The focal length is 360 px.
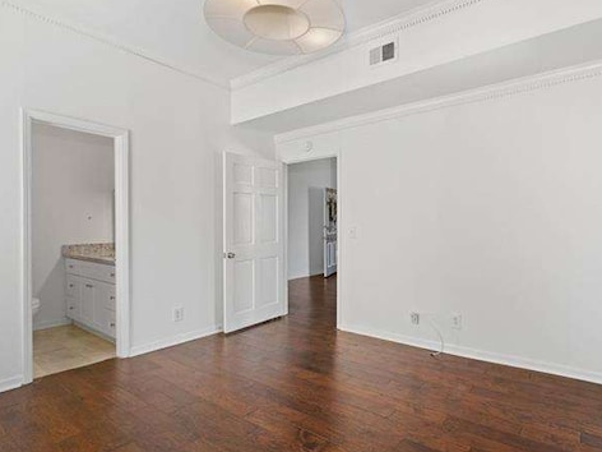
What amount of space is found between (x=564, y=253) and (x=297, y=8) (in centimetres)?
264

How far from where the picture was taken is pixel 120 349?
137 inches

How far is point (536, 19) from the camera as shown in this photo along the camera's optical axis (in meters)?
2.11

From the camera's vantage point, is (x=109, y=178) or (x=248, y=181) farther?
(x=109, y=178)

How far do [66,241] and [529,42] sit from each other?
532 centimetres

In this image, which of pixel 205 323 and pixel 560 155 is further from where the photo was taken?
pixel 205 323

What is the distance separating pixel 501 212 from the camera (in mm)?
2968

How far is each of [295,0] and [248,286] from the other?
10.4ft

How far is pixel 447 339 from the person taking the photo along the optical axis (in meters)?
3.32

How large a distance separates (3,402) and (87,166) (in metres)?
3.15

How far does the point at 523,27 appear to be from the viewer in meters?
2.16

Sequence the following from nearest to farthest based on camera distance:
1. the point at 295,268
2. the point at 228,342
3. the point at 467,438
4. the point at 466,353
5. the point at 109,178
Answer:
the point at 467,438 → the point at 466,353 → the point at 228,342 → the point at 109,178 → the point at 295,268

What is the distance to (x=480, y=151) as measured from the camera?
3.08 meters

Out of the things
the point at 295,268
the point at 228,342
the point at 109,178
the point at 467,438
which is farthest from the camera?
the point at 295,268

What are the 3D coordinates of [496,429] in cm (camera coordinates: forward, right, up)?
(207, 117, -121)

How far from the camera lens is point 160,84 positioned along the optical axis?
3659 millimetres

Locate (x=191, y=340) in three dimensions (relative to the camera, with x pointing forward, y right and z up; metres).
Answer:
(3.91, -1.11, -1.17)

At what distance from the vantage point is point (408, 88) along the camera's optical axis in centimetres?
304

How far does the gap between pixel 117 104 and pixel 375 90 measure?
231 cm

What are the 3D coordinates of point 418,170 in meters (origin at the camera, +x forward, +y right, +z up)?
(3.48, 1.19, 0.56)

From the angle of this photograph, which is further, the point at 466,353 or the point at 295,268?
the point at 295,268

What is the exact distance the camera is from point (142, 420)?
7.92 ft

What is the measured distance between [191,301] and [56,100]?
2166 mm
